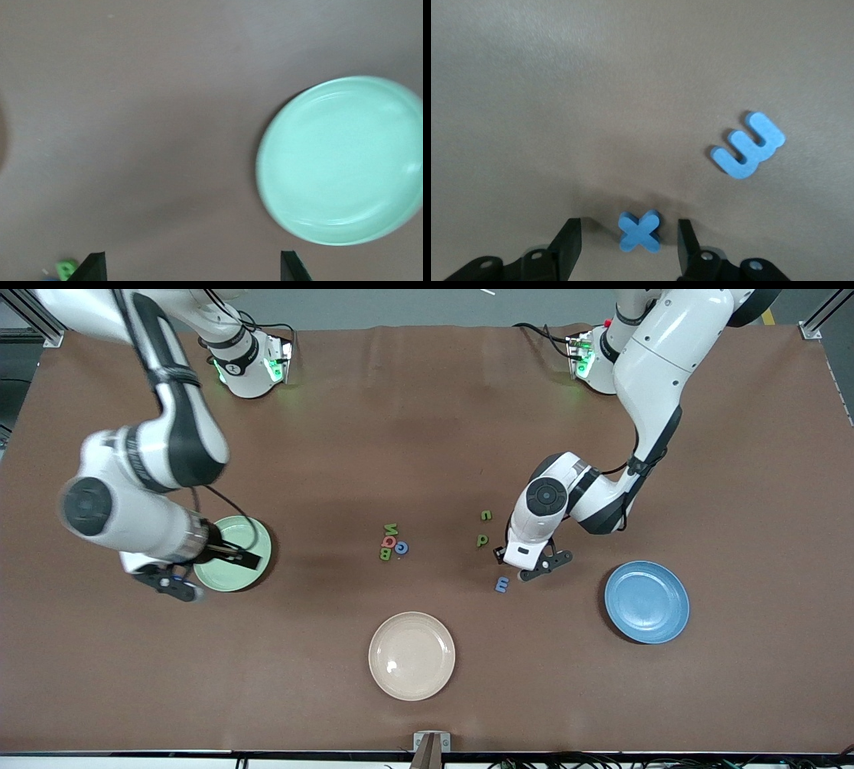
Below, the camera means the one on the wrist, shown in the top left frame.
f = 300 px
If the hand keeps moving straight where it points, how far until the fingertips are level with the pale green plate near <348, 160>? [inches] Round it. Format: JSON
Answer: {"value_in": 7}
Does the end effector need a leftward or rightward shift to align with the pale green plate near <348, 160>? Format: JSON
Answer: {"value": "right"}
